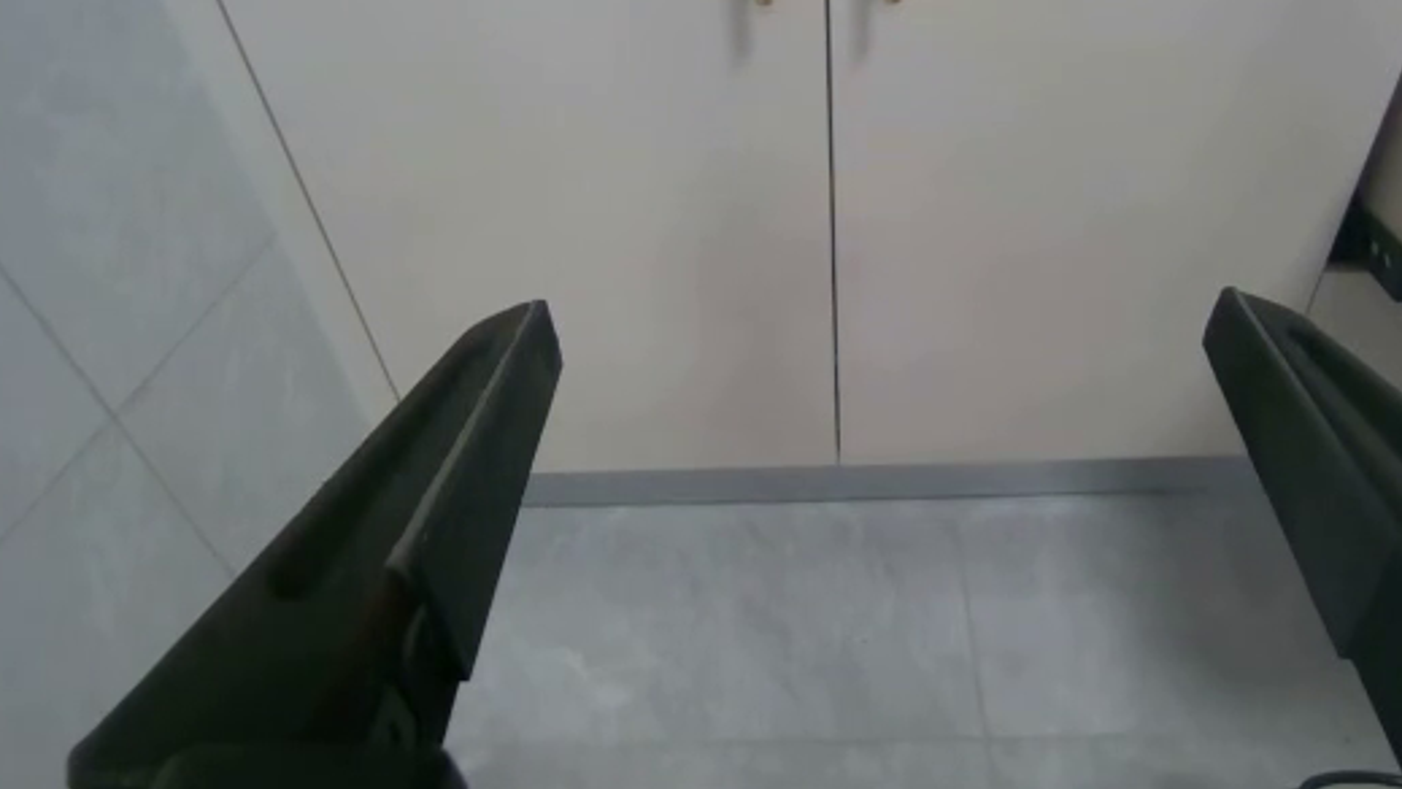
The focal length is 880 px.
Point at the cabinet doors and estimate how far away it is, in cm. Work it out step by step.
Location: (1095, 139)
Opposite edges: (836, 164), (1360, 164)
Apparent span = 1360 - 836 = 524 px
True span ≈ 39.1 cm
Depth = focal length · true span / apparent span = 880 · 39.1 / 524 = 65.7 cm
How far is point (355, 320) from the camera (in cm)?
72.1
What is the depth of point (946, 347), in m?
0.768
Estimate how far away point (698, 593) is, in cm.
88.2
